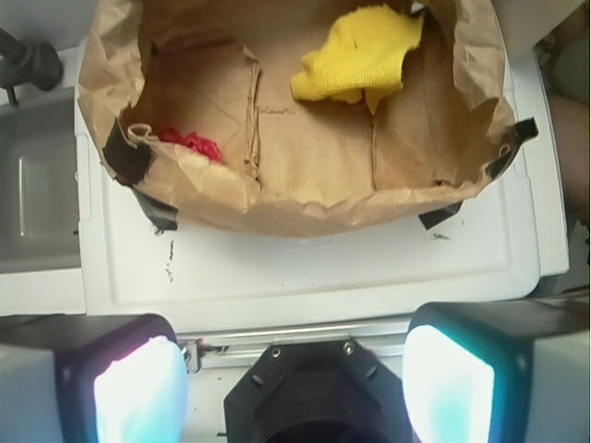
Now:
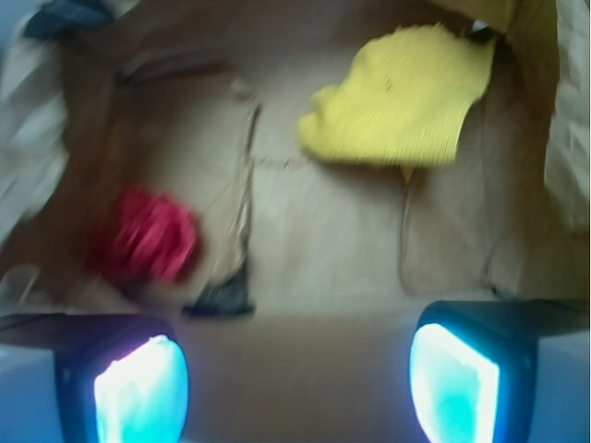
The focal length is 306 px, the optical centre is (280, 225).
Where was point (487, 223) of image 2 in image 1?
[432, 146]
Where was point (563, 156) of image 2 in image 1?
[463, 65]
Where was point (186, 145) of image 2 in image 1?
[206, 99]
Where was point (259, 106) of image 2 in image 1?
[260, 70]
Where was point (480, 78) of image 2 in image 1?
[415, 37]
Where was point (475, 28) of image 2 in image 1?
[413, 10]
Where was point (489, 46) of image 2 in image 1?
[420, 18]
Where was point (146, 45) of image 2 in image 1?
[177, 23]
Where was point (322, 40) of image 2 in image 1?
[306, 22]
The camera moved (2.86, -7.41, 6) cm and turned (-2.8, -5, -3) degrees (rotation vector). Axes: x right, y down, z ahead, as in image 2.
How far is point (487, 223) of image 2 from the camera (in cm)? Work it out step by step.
Same point in image 1: (432, 146)
Lens distortion: too large to triangulate
Depth ≈ 18.9 cm
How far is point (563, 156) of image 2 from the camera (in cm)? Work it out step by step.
Same point in image 1: (463, 65)
Lens distortion: too large to triangulate
Depth ≈ 10.0 cm
